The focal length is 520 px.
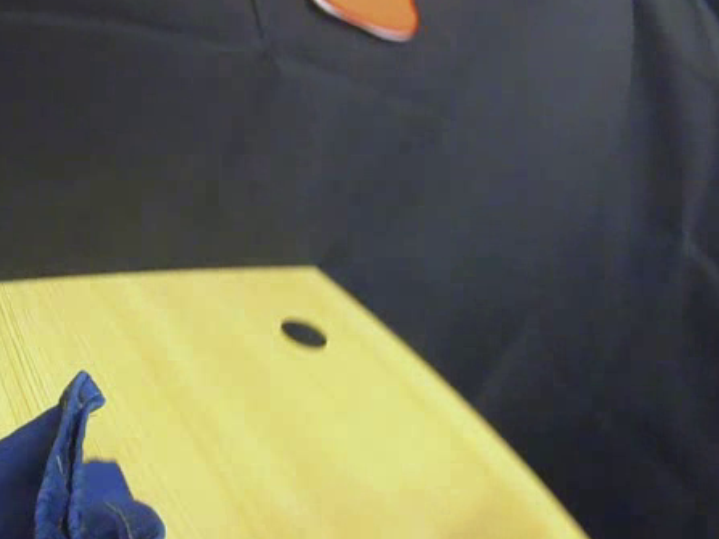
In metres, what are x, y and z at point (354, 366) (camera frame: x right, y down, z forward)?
(-0.004, 0.118, 0.567)

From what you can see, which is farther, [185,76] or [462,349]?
[462,349]

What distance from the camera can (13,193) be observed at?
385 millimetres

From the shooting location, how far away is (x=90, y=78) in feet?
1.23

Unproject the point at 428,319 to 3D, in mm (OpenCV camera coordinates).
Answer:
(128, 95, 943)

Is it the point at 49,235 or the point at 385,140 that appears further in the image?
the point at 385,140

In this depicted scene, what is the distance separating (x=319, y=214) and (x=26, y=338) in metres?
0.39

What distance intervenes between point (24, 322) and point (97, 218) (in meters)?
0.14

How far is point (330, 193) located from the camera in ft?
2.13

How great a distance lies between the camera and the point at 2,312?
39.9cm

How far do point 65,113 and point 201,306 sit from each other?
27.9 centimetres

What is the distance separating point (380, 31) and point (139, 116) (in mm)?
320

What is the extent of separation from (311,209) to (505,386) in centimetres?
71.1

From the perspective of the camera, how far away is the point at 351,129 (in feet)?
2.01

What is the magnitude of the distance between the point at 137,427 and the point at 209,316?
20.6 centimetres

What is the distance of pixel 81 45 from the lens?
35.3 centimetres

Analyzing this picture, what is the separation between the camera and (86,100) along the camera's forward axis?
1.260ft

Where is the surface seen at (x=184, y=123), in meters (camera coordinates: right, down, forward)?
(-0.152, -0.164, 0.463)

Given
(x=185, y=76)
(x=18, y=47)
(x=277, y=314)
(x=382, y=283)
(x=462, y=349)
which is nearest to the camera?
(x=18, y=47)

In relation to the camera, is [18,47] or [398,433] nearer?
[18,47]

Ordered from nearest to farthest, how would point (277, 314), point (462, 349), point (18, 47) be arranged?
1. point (18, 47)
2. point (277, 314)
3. point (462, 349)

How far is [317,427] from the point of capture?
1.460 ft

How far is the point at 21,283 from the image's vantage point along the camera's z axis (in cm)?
44.9
